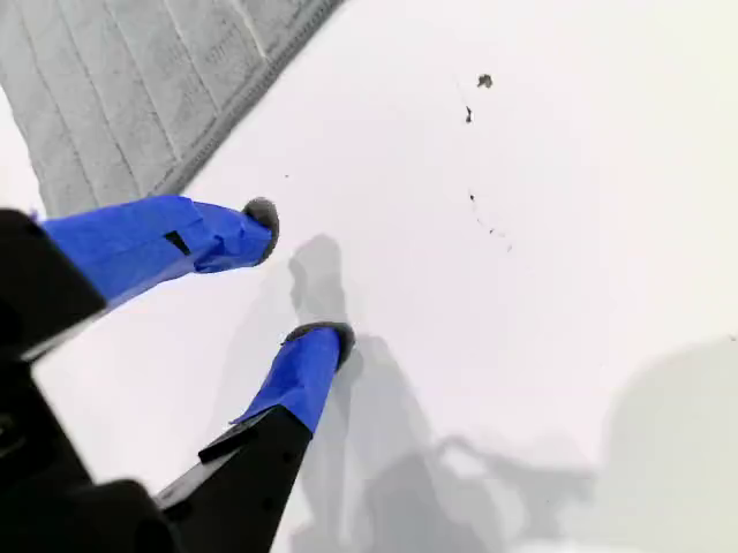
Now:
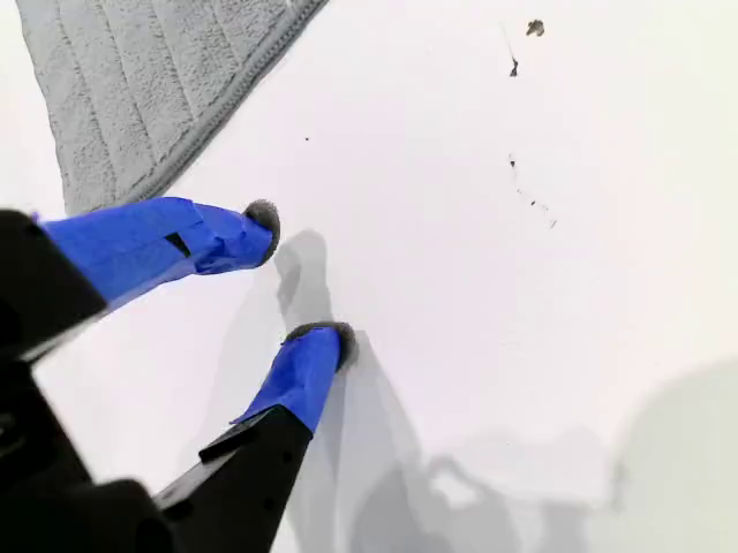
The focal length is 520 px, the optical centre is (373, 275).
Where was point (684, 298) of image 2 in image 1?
[633, 307]
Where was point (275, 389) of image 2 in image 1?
on the gripper
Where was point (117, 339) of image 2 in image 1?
[110, 357]
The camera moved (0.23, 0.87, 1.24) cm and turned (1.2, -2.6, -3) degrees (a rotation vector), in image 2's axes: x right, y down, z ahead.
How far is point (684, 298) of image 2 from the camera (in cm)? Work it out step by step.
Match in image 1: (633, 307)
Lens distortion: small
With the camera's turn undone = (633, 307) rotated by (-1.2, 2.6, 3) degrees = (661, 333)
Shift in y = 333 − 298 = 35 px
Pixels from centre = 333 − 275 = 58 px
Depth = (focal length × move down − pixels from centre × move ahead) / shift = (520 × 0.87 − 58 × 1.24) / 35 = (452.4 − 71.92) / 35 = 380.48 / 35 = 10.9 cm
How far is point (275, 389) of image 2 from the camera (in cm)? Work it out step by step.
Match in image 1: it moves with the camera, so can't triangulate
Depth by eye ≈ 11.3 cm
